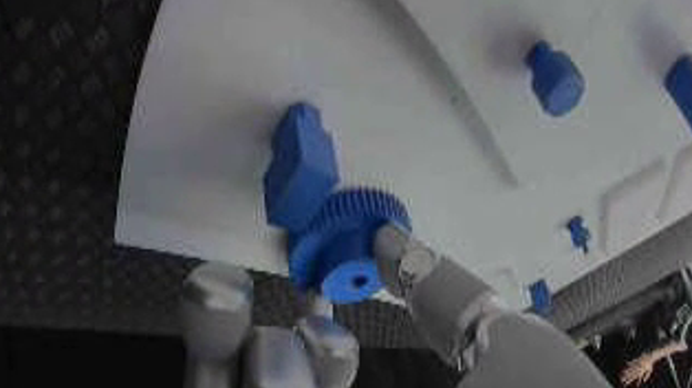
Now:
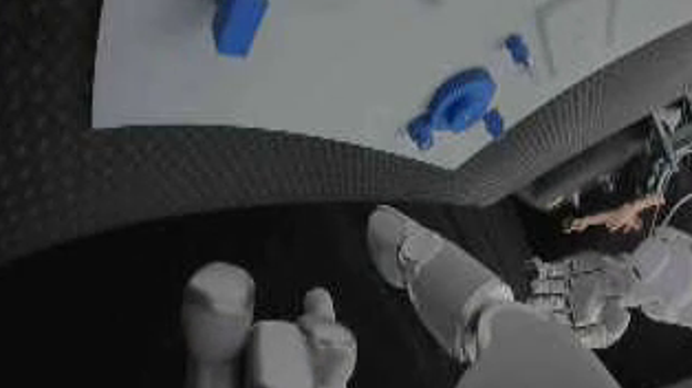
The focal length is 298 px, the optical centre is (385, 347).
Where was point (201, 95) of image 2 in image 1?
[244, 239]
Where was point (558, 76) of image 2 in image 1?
[609, 251]
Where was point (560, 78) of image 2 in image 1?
[610, 252]
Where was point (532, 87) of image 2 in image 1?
[583, 263]
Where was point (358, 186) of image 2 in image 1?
[394, 339]
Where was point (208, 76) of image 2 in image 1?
[255, 221]
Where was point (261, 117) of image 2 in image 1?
hidden
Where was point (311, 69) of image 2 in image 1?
hidden
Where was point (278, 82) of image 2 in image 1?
hidden
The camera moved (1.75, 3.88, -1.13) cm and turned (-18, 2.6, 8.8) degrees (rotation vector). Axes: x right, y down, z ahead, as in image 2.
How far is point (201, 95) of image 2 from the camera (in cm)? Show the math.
Same point in image 1: (244, 239)
Lens distortion: too large to triangulate
Depth: about 11.1 cm
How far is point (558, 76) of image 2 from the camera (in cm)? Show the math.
Same point in image 1: (609, 251)
Lens distortion: too large to triangulate
Depth: about 23.0 cm
